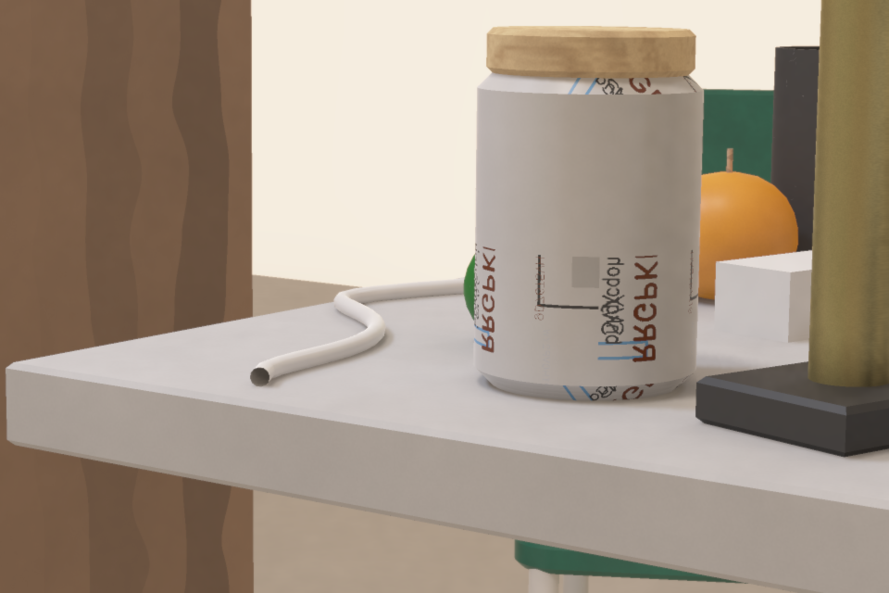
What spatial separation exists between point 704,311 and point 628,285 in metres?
0.207

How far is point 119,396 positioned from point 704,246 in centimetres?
28.1

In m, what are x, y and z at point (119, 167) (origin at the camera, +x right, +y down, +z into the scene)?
(-0.193, -0.077, 1.283)

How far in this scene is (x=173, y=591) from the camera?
1.359 meters

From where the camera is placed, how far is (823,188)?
65.4cm

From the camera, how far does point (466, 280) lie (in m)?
0.806

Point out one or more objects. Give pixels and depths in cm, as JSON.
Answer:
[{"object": "jar", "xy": [588, 211], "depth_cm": 69.2}]

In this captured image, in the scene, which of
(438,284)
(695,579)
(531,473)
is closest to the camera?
(531,473)

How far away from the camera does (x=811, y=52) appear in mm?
931

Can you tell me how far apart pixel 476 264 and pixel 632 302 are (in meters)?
0.059

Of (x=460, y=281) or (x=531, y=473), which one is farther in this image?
(x=460, y=281)

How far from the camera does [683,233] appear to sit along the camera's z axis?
70.8cm

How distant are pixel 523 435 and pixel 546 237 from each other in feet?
0.249

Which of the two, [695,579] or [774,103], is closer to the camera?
[774,103]

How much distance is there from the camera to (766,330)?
0.831m

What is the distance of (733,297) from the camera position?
2.763 ft

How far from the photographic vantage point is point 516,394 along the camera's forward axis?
0.717 metres

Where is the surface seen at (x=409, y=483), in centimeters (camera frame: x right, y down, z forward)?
(-1.1, 5.8, 66.7)
